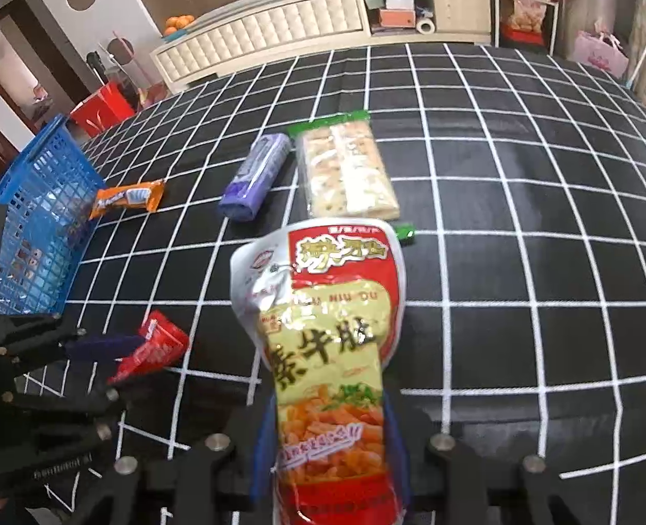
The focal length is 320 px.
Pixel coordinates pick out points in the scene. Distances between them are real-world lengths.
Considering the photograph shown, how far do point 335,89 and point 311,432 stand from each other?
1.051ft

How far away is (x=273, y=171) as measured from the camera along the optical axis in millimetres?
225

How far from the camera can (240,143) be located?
0.937ft

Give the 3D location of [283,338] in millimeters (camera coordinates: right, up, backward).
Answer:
(-14, -26, -107)

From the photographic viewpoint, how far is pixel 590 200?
16.3 cm

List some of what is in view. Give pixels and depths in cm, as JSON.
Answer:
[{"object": "big pouch", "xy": [328, 364], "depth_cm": 10.1}, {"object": "cracker pack", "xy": [346, 175], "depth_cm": 20.3}]

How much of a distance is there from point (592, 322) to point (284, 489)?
17.4 cm

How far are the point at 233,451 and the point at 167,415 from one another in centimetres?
12.6

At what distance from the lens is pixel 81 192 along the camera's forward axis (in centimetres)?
27.2

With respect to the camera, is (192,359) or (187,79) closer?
(192,359)

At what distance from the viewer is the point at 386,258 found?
0.447ft

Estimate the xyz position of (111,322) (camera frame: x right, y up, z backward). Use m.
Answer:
(-0.175, -0.044, -0.214)

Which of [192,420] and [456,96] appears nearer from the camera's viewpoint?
[192,420]

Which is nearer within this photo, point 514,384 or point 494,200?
point 514,384

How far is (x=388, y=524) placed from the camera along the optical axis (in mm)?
79

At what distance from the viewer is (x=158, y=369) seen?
16.4 centimetres

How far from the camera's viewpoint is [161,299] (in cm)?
20.9

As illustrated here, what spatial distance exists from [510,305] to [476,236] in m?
0.047
